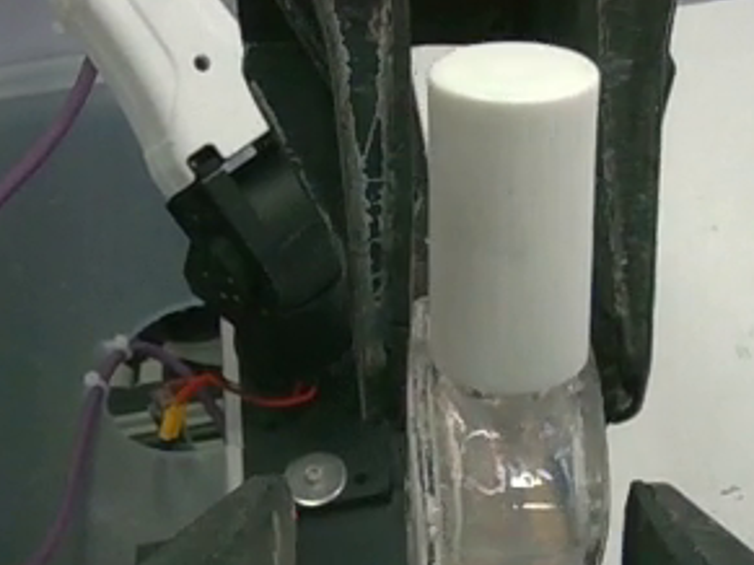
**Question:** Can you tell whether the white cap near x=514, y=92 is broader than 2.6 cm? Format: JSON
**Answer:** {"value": false}

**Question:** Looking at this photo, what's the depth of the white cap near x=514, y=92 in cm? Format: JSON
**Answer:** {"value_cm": 9.3}

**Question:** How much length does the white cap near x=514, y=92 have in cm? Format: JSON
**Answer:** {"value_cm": 3.2}

